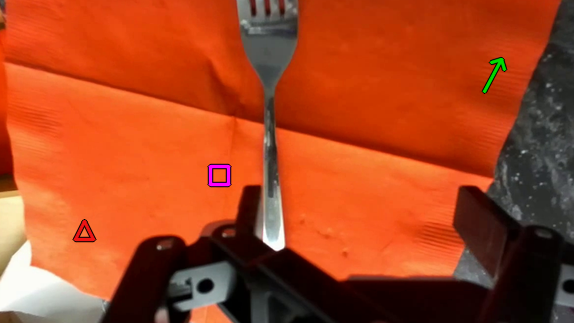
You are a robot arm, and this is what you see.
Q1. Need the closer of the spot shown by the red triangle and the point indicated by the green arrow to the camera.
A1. point indicated by the green arrow

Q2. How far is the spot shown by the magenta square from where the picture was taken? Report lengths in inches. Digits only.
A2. 7.1

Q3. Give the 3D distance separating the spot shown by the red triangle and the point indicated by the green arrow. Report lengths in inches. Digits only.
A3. 8.8

